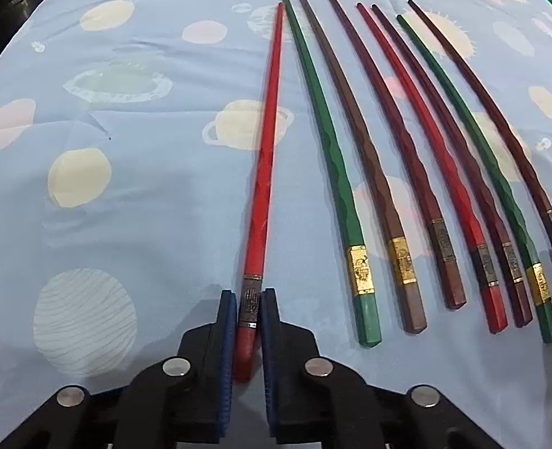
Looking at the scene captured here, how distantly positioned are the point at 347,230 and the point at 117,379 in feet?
0.361

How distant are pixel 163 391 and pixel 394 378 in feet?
0.297

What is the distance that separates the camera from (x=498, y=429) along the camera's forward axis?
4.27 inches

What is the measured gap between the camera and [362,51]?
19.6cm

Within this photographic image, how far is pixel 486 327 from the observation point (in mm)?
129

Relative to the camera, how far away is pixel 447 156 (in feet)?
0.532

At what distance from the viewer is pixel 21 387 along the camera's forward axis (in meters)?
0.105

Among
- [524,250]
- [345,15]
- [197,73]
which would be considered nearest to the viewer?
[524,250]

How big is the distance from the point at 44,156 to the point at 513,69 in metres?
0.334

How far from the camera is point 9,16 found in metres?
0.357

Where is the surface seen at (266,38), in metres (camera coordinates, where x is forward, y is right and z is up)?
(0.199, -0.004, 0.118)

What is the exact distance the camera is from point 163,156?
0.156 meters

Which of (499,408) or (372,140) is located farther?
(372,140)

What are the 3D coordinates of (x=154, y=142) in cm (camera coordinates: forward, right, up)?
(15.9, -5.9, 4.0)

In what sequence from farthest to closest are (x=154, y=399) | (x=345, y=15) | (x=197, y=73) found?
(x=345, y=15), (x=197, y=73), (x=154, y=399)

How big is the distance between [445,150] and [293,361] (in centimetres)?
13.5

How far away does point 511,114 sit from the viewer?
187 mm

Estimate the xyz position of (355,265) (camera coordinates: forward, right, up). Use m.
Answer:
(0.136, 0.032, -0.016)

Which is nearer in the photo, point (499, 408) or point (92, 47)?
point (499, 408)

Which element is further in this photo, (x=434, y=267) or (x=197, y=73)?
(x=197, y=73)

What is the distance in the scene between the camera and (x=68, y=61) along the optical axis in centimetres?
18.6

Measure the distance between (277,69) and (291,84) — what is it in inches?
0.56

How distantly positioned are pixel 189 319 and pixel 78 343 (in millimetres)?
48
